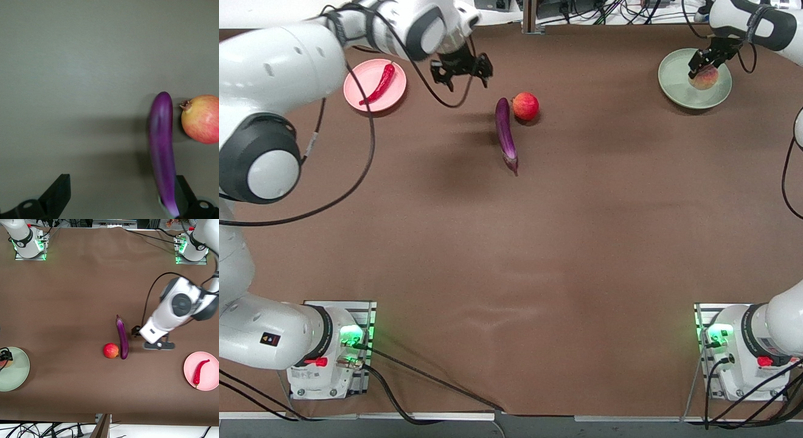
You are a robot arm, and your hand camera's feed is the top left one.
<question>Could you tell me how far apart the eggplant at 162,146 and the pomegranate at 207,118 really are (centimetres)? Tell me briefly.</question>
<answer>From the eggplant at 162,146 to the pomegranate at 207,118 it is 8.4cm.</answer>
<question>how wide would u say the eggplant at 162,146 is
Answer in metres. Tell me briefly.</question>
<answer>The real-world width of the eggplant at 162,146 is close to 0.039m.</answer>
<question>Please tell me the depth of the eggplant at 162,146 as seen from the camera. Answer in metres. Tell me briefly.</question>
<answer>The z-distance from the camera to the eggplant at 162,146 is 0.290m.</answer>
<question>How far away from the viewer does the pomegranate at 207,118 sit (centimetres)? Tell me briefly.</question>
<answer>The pomegranate at 207,118 has a depth from the camera of 25.8cm.</answer>
